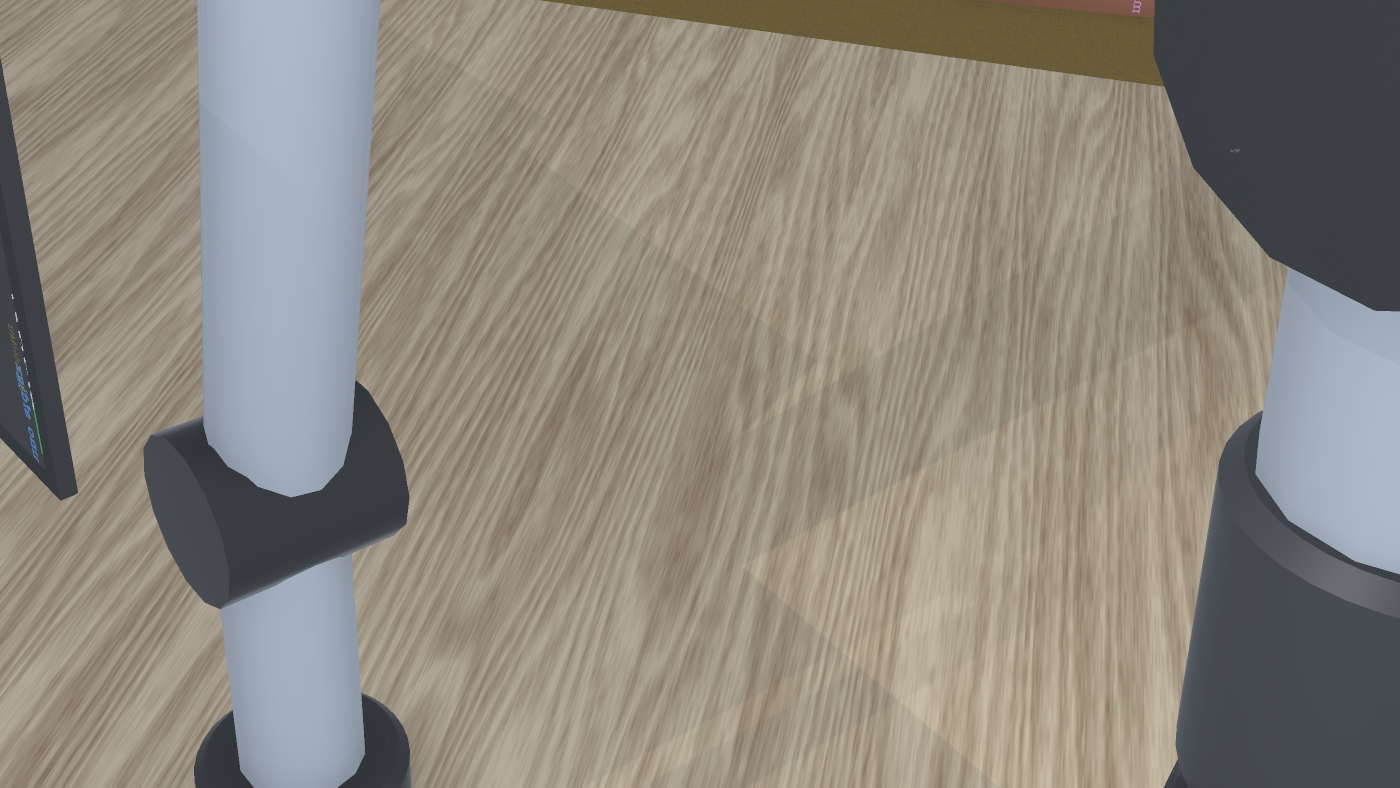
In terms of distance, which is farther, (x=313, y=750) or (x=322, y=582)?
(x=313, y=750)

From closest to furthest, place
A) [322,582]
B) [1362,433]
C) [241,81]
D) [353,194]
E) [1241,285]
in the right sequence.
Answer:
[1362,433]
[241,81]
[353,194]
[322,582]
[1241,285]

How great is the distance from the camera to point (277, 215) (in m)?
0.493

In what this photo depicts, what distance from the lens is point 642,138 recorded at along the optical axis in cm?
118.4

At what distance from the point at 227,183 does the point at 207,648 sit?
336mm

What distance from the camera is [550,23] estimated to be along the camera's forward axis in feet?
4.356

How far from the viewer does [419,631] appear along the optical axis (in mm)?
785

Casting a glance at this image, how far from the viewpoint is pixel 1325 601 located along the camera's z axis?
22.2cm

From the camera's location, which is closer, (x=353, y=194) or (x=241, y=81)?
(x=241, y=81)

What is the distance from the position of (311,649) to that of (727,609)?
0.792 feet

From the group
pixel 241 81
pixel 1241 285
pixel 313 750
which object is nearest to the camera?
pixel 241 81

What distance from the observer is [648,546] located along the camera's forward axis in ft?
2.762

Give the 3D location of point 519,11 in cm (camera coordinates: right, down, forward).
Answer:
(-13.6, -28.9, 134.2)

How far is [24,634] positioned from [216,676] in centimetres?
8.9

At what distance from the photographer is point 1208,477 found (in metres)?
0.914

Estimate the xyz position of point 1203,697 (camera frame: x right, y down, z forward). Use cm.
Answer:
(7.1, 4.3, 25.1)

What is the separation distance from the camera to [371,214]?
108.1 cm

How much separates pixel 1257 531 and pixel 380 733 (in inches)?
20.06

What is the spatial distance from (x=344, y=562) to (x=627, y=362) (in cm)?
37.1

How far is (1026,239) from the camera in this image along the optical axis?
1.105 m

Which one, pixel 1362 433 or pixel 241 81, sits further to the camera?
pixel 241 81

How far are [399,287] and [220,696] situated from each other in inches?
12.98

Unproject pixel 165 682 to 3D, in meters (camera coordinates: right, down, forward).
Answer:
(-0.226, 0.122, 0.750)
